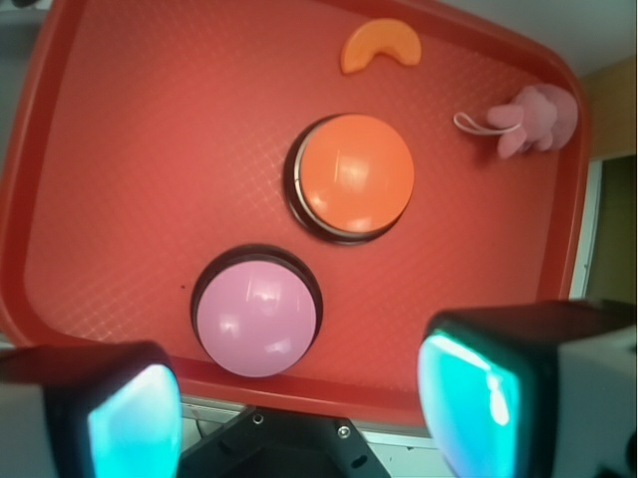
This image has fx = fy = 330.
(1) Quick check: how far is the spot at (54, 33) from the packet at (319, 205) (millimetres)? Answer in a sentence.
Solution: I can't spot any packet.
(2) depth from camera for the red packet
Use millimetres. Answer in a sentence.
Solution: I don't see the red packet anywhere in the frame.
(3) Which one is closer to the lens, the spot at (537, 157) or the spot at (138, 221), in this image? Answer in a sentence.
Solution: The nearer to the camera, of the spot at (537, 157) and the spot at (138, 221), is the spot at (138, 221).
(4) Where in the image can you see a pink button?
Solution: (255, 317)
